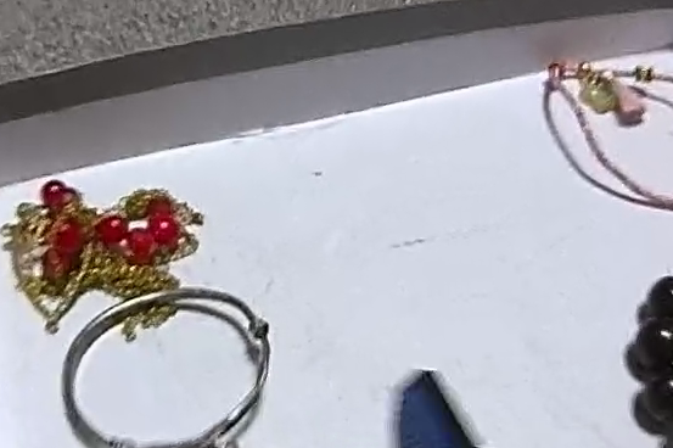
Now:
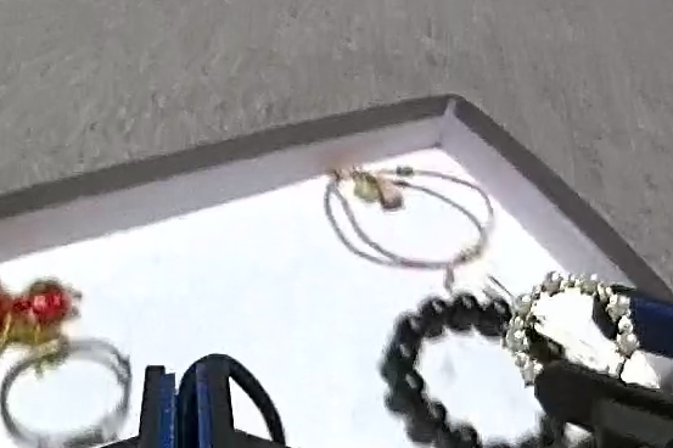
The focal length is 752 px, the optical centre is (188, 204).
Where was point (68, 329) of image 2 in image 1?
[178, 269]
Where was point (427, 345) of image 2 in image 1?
out of view
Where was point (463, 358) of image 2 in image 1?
out of view
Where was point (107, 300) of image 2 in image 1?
[240, 228]
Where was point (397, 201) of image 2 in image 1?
[637, 114]
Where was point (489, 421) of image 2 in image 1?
out of view
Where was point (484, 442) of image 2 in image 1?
out of view
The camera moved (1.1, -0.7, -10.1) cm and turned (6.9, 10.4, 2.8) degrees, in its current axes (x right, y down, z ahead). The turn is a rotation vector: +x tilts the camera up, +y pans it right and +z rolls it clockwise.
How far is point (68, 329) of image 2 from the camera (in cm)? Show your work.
Same point in image 1: (178, 269)
Lens distortion: small
Without the rotation = (178, 269) rotated by (-6.9, -10.4, -2.8) degrees = (44, 368)
Disparity in y = 368 − 329 = 39 px
Pixels from centre = 368 − 204 = 164 px
Depth = (focal length × move down − pixels from centre × move ahead) / disparity = (752 × (-0.7) − 164 × (-10.1)) / 39 = (-526.4 − (-1656.4)) / 39 = 1130 / 39 = 29.0 cm
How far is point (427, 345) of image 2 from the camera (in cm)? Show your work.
Same point in image 1: out of view, so can't triangulate
Estimated depth ≈ 29.5 cm
